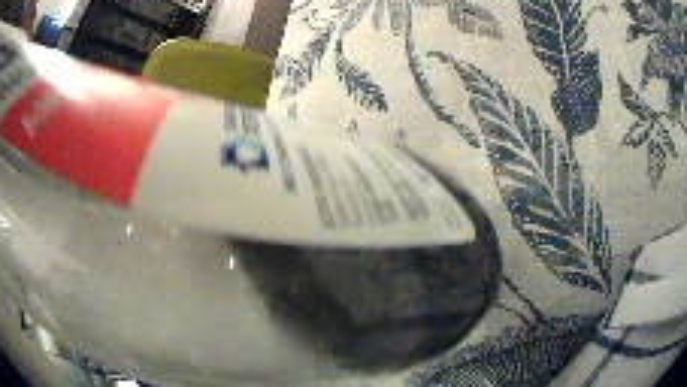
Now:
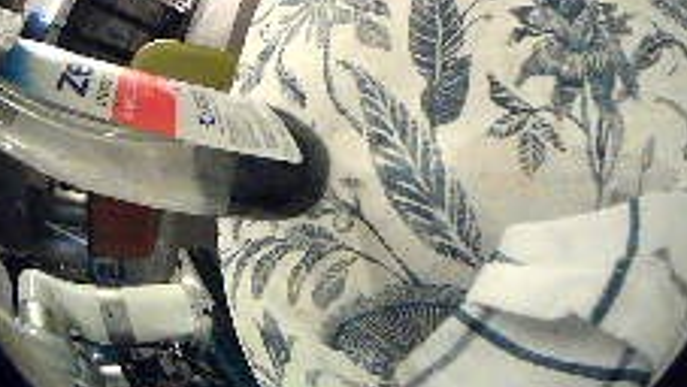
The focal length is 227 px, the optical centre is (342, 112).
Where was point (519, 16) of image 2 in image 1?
[629, 12]
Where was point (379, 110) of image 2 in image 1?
[500, 116]
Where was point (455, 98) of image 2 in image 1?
[589, 102]
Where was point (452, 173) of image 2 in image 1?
[591, 192]
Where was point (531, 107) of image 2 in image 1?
[654, 113]
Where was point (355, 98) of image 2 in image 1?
[462, 100]
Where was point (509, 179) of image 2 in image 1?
[642, 193]
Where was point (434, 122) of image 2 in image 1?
[570, 131]
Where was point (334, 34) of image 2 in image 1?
[416, 19]
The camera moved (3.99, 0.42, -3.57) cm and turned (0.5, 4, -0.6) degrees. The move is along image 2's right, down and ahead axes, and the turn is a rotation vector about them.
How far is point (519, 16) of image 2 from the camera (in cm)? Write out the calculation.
Same point in image 1: (629, 12)
Lens distortion: too large to triangulate
Depth ≈ 9.2 cm
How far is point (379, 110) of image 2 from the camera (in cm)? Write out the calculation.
Same point in image 1: (500, 116)
Lens distortion: too large to triangulate
Depth ≈ 12.3 cm
